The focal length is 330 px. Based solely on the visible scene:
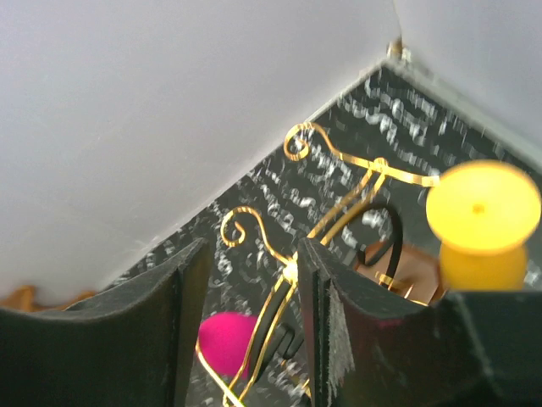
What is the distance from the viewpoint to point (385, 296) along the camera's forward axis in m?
0.08

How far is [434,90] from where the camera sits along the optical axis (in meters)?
0.63

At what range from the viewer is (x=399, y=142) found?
625mm

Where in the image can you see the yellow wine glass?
(478,234)

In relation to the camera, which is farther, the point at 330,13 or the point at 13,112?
the point at 330,13

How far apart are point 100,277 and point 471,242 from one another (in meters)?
0.89

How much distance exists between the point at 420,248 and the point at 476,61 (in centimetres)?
31.3

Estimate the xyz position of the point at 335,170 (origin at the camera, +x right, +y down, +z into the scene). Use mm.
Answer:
(129, -72, 669)

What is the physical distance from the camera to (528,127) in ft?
1.65

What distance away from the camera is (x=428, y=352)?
4.8 centimetres

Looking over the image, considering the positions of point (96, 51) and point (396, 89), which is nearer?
point (96, 51)

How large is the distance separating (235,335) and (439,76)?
592mm

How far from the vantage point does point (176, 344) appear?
11.3 cm

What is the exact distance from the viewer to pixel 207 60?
0.61 metres

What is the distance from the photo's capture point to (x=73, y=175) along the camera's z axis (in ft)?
2.18

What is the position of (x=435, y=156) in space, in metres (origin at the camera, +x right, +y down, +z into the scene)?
(0.285, -0.087, 0.575)

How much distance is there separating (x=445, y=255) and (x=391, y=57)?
551 mm
